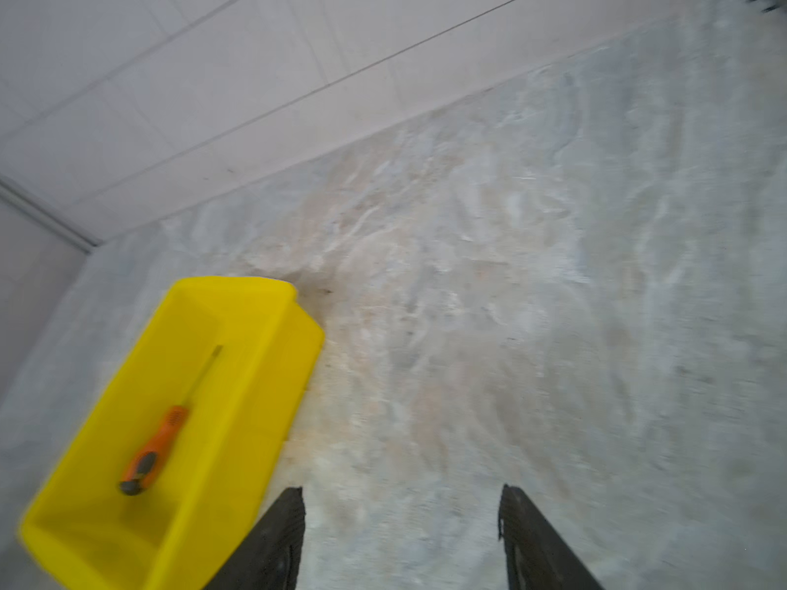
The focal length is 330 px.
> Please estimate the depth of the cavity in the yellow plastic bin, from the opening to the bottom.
0.072 m.
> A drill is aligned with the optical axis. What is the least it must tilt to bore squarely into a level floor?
42°.
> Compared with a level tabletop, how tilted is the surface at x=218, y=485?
89°.
